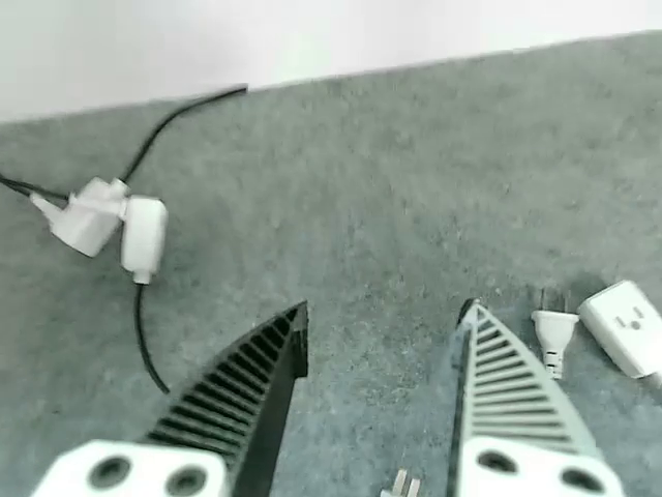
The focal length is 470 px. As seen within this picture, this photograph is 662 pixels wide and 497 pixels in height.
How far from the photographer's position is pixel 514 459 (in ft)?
0.24

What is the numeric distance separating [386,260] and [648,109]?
0.20 m

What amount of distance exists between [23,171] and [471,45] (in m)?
0.35

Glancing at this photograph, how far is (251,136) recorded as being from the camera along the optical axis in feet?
1.14

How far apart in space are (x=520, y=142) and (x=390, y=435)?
20.9cm

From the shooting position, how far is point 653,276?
281mm

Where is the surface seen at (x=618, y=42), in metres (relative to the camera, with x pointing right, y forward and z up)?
(0.205, 0.333, 0.146)

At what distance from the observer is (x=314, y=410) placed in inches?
11.14

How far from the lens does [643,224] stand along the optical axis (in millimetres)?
292

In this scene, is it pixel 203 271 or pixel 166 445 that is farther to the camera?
pixel 203 271

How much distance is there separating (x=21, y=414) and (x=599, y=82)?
450 mm

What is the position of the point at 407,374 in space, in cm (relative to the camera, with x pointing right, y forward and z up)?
(4.6, 28.2, -7.6)

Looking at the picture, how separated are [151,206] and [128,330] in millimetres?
85

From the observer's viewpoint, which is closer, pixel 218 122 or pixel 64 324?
pixel 64 324

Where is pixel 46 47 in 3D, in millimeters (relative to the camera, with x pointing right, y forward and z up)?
(-194, 318, 137)

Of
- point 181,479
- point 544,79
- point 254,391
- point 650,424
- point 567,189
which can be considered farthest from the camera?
point 544,79

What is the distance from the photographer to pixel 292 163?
33.7cm

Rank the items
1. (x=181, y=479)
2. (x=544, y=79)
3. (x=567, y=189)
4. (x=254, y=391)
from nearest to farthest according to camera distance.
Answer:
(x=181, y=479) → (x=254, y=391) → (x=567, y=189) → (x=544, y=79)

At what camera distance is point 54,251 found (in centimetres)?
34.0

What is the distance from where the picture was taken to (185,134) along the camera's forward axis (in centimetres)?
35.6

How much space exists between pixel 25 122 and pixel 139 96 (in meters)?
0.10

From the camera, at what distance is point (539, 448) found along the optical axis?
75mm

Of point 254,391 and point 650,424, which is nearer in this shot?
point 254,391
